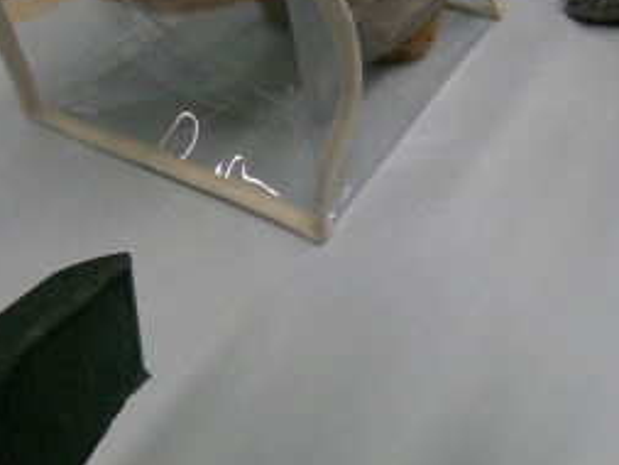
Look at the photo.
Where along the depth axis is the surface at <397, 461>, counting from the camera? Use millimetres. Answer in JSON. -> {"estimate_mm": 188}
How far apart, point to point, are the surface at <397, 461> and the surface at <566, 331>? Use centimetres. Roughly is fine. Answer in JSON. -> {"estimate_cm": 9}
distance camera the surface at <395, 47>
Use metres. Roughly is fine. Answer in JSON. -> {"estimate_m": 0.33}
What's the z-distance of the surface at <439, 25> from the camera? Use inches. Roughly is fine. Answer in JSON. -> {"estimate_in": 15}
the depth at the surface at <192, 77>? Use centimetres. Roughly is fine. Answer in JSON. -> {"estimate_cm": 35}
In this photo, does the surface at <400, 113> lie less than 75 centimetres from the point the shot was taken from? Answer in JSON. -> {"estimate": true}
